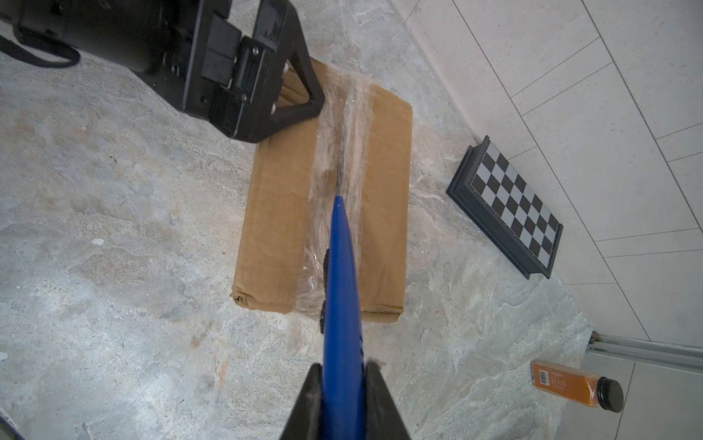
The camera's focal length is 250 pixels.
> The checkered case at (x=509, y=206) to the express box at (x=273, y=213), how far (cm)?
46.2 centimeters
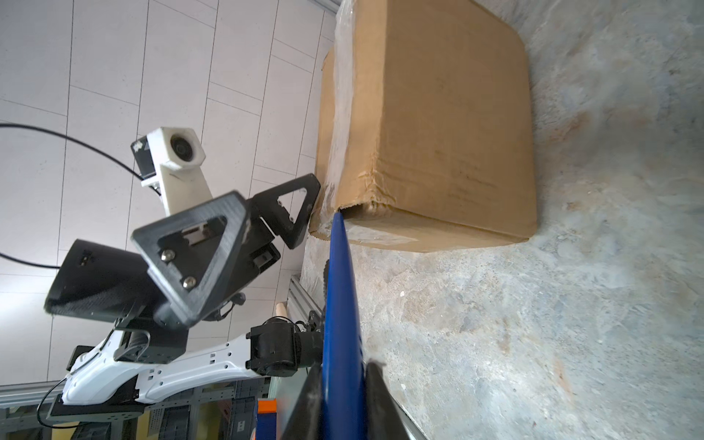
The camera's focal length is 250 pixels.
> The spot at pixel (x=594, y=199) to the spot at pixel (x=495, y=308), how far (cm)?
11.1 centimeters
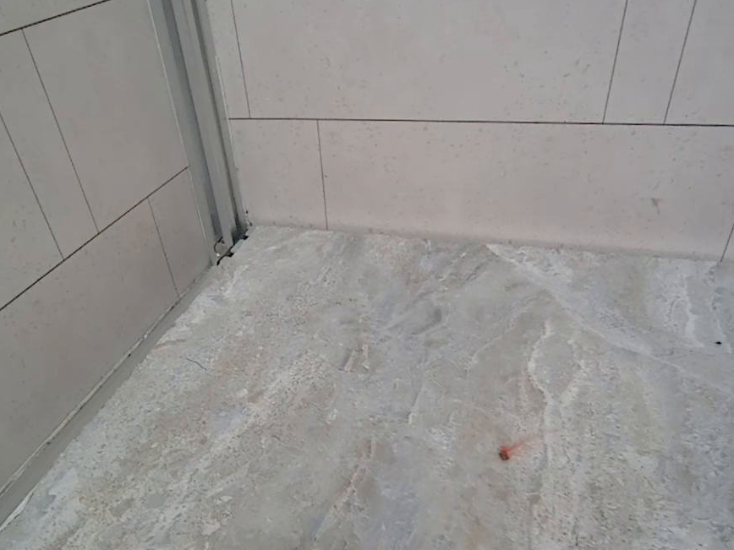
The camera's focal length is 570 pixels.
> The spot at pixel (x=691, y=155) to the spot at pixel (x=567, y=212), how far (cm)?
8.3 centimeters
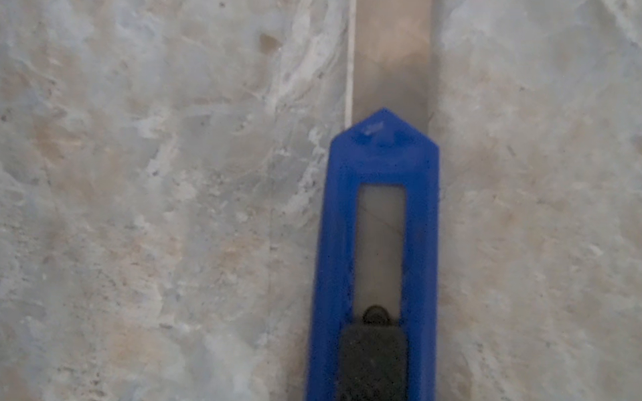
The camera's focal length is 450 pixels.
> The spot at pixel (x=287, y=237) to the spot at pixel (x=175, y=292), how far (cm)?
2.9 centimeters
